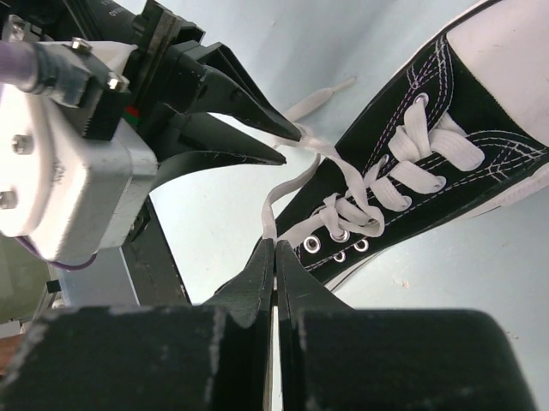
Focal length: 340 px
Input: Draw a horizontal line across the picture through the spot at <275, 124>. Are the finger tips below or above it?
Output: In the picture, the finger tips are below the spot at <275, 124>.
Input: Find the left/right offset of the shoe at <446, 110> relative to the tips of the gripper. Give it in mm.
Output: Roughly 76mm to the right.
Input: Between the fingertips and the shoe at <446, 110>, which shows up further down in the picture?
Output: In the picture, the fingertips appear further down.
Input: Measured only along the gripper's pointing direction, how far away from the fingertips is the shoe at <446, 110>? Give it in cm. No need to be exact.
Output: Still 5cm.
